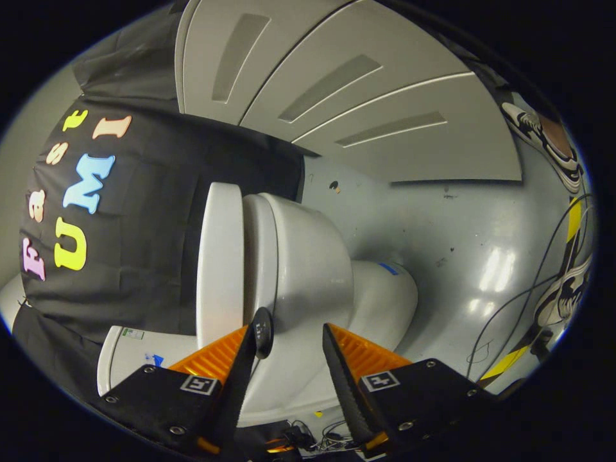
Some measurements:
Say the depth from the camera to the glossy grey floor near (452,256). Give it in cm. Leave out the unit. 36.6
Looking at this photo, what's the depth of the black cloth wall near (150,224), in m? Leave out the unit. 0.782
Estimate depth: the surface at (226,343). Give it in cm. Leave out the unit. 10.5
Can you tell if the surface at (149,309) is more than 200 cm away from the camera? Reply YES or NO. NO.
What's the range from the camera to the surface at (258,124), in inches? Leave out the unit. 12.6
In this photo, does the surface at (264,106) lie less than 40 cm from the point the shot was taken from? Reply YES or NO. YES.
